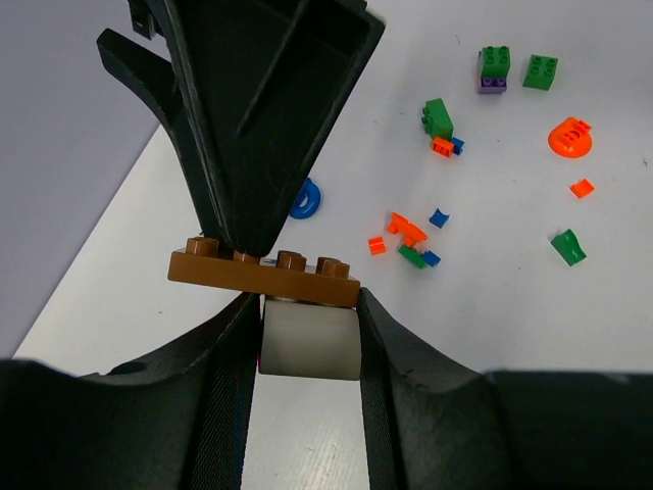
(1) The white block and the spot at (581, 64): which of them is farther from the lens?
Solution: The spot at (581, 64).
(2) which is nearer, the spot at (410, 278) or the spot at (232, 99)
Solution: I'd say the spot at (232, 99).
(3) what depth is the spot at (32, 165) at
Solution: 415 mm, roughly.
